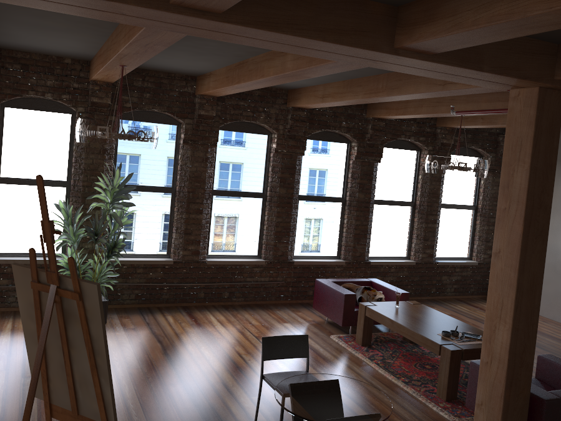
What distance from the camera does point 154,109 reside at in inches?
305

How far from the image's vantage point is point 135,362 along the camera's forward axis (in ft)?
19.9

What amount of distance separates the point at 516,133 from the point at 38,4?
142 inches

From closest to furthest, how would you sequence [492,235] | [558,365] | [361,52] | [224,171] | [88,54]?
[361,52]
[558,365]
[88,54]
[224,171]
[492,235]

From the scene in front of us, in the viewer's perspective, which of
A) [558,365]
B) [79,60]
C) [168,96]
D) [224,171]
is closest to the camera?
[558,365]

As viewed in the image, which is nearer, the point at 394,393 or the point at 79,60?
the point at 394,393

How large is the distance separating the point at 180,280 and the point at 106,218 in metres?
1.68

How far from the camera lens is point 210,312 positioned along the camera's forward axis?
26.8ft

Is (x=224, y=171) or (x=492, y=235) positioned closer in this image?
(x=224, y=171)

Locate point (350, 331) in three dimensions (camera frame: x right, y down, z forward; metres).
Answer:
(0.96, 1.66, 7.69)

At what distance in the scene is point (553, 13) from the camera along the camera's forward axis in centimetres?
248

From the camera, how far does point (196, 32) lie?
134 inches

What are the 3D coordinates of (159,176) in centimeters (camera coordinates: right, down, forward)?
(-179, -50, 814)

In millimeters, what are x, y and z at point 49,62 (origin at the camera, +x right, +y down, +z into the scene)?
(-3015, -1927, 7120)

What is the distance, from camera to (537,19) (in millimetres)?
2606

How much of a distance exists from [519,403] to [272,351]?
2.09m

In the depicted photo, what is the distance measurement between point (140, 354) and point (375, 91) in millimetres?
4003

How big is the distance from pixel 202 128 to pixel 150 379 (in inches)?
147

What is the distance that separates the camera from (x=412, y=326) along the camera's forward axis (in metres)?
6.40

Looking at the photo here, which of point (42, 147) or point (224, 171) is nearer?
point (42, 147)

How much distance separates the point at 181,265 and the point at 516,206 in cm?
515

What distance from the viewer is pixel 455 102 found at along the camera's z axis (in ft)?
23.7

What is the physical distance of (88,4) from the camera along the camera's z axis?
292 cm
